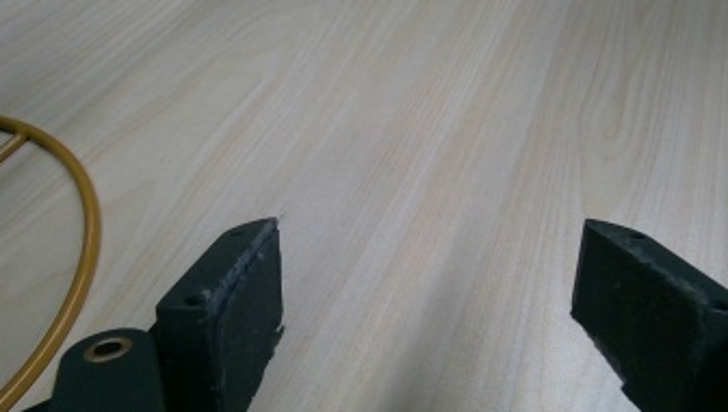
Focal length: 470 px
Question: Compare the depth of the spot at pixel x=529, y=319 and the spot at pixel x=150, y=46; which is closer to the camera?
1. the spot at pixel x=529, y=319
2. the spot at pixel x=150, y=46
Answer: 1

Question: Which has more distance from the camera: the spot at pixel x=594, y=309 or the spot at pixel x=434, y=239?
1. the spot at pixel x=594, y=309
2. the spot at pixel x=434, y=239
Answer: 2

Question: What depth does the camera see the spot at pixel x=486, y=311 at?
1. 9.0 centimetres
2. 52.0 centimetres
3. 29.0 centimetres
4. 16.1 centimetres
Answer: 4

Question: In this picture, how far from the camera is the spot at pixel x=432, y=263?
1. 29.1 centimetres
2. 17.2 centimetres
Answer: 2

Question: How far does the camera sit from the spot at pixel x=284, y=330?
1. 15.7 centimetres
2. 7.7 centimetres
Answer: 1

